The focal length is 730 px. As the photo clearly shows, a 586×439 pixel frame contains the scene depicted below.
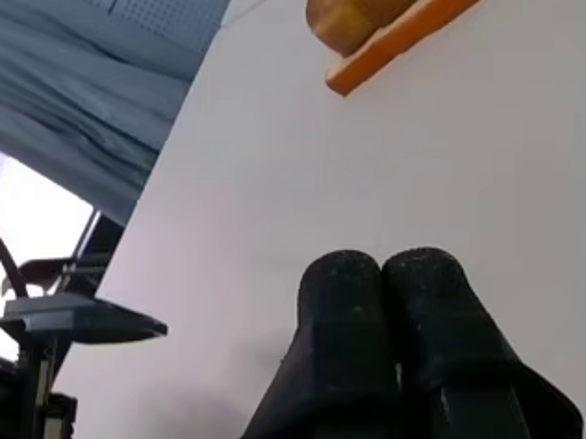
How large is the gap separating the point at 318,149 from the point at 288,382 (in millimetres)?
286

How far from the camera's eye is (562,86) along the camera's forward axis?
0.686ft

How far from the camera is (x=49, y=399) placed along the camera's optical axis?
28.4 centimetres

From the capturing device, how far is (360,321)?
78mm

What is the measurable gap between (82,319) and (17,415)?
0.066 m

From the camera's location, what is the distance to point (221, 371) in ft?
1.099

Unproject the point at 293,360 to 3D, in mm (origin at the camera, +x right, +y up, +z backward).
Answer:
(0, -14, -75)

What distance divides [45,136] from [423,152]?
4.182 feet

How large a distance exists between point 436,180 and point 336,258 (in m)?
0.159

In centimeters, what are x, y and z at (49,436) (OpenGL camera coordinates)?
(-9.4, -8.4, -28.1)

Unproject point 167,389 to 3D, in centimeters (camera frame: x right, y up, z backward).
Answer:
(-6.7, -9.1, -38.9)

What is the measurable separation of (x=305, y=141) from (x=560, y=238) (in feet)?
0.672

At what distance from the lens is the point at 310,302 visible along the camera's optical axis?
8.6 cm

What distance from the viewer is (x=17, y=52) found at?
138.3 centimetres

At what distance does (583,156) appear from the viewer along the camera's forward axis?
0.189 meters

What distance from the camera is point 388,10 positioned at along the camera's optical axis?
1.003 feet

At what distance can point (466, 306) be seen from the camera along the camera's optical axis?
81 mm
